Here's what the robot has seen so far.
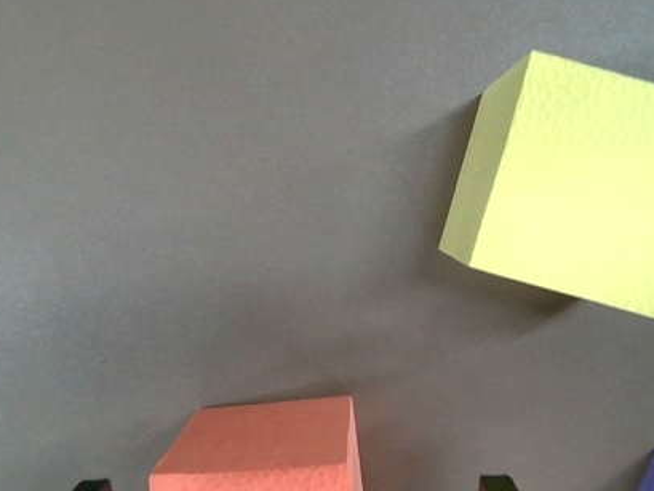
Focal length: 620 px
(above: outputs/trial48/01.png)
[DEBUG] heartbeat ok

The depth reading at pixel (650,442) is 230 millimeters.
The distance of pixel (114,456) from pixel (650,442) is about 208 millimeters.
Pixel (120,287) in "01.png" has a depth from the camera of 238 millimeters.
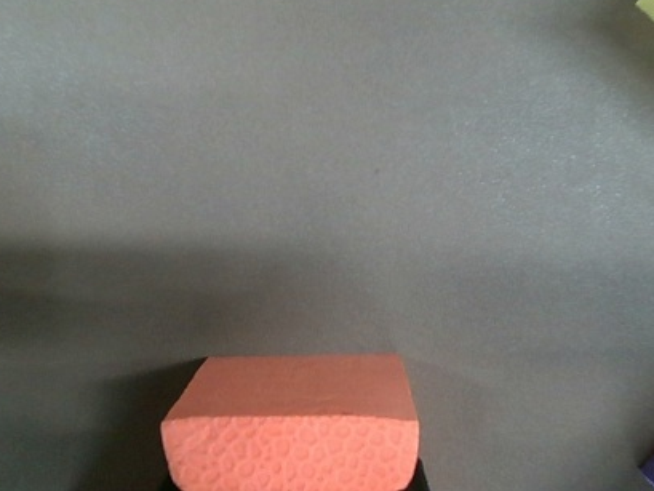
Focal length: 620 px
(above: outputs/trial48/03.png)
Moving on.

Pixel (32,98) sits 194 millimeters from the camera.
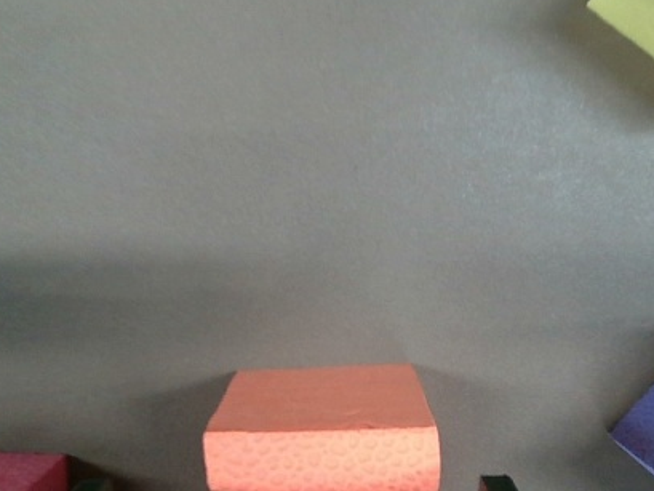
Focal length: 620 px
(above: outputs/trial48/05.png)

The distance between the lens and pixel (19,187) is 211 millimeters.
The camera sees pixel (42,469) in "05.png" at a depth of 203 millimeters.
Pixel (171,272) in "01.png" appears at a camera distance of 237 millimeters.
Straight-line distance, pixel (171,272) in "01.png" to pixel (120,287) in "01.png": 21 millimeters.
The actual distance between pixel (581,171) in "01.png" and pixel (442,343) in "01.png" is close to 91 millimeters.
